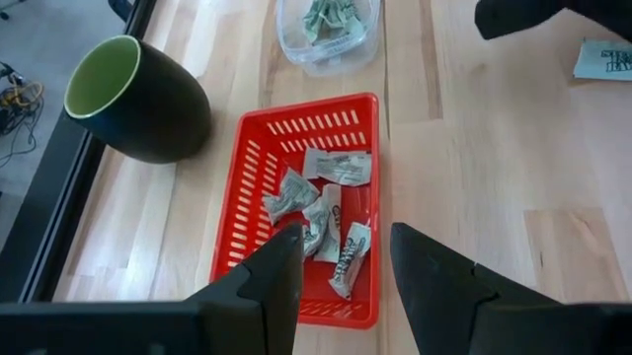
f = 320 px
If a marble started at the dark green cup and rolled straight toward the right edge of the photo, would it cross the photo's centre line?
Yes.
Within the frame, could more equal-width items be lined up side by side to the right of the dark green cup than to its left?
Yes.
